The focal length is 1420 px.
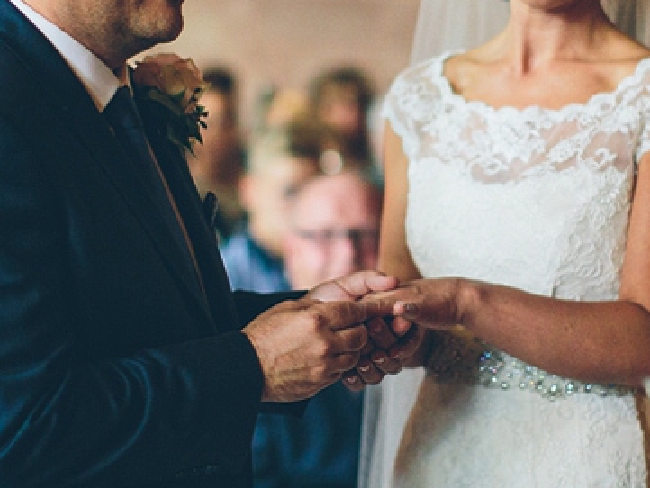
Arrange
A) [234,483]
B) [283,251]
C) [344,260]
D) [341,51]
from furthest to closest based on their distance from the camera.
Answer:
[341,51] → [283,251] → [344,260] → [234,483]

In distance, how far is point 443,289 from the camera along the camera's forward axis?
2042mm

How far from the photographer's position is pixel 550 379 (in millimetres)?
2190

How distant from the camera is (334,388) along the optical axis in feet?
11.8

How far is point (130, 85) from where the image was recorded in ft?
7.00

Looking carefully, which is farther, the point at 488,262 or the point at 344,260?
the point at 344,260

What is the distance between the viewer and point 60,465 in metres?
1.65

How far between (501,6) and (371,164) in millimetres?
3232

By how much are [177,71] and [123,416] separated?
0.66 meters

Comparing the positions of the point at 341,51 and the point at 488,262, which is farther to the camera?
the point at 341,51

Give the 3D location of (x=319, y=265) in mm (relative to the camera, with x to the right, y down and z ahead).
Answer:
(-13, 57, 3774)

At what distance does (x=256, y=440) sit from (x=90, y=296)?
5.86 ft

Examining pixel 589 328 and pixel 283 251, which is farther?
pixel 283 251

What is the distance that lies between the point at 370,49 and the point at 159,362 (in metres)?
5.45

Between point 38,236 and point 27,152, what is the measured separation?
0.33 feet

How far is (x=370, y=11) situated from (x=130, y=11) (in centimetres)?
525

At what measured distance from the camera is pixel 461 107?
229cm

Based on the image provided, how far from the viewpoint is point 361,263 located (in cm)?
377

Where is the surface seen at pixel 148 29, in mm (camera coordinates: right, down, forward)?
(-228, -278, 1847)

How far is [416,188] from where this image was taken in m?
2.31

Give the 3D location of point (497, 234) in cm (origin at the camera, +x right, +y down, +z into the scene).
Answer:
(27, -1, 222)

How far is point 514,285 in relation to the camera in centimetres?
221

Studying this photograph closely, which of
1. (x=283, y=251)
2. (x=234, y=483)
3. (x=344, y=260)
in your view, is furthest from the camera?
(x=283, y=251)
